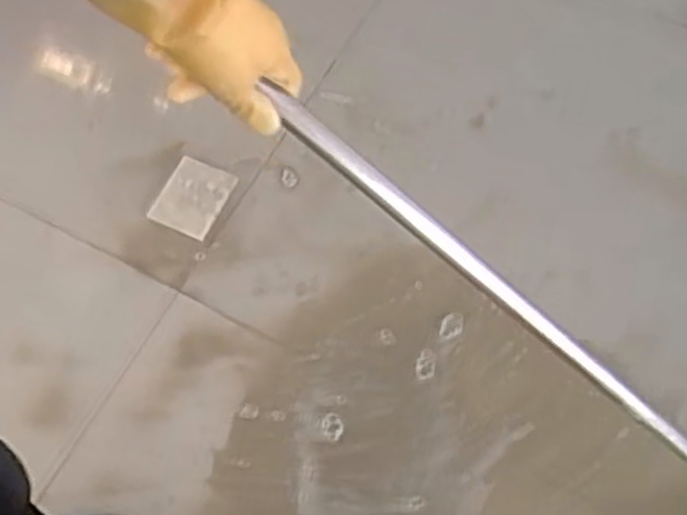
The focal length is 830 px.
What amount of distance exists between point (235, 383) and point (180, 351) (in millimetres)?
104

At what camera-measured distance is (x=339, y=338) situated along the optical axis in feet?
4.20

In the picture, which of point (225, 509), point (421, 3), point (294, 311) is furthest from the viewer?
point (421, 3)

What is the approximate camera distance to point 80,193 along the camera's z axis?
1.44 metres

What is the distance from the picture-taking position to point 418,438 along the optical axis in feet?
3.90

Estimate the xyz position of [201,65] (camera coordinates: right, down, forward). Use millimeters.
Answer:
(-95, -130, 574)

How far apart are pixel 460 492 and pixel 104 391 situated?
1.836 feet

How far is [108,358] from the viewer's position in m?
1.32

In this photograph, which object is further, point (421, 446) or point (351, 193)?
point (351, 193)

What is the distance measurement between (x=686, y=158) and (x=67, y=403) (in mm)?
1165

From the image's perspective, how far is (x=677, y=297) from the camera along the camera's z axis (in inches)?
49.64

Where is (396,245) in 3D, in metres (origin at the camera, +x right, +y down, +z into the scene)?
(0.085, -0.019, 1.320)

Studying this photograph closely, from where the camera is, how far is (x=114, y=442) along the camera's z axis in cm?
125.3

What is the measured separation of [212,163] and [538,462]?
0.72 meters

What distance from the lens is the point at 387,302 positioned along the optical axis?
129.3 centimetres

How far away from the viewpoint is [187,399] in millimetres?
1260

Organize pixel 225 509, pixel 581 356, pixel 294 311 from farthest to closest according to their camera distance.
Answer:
pixel 294 311 → pixel 225 509 → pixel 581 356

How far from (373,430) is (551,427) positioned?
0.26 meters

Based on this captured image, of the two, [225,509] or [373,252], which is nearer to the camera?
[225,509]

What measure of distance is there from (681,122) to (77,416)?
1170 mm

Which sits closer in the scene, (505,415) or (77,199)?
(505,415)

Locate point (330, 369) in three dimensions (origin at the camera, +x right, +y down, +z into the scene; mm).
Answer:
(-18, 169, 1256)

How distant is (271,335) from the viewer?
1.29 metres
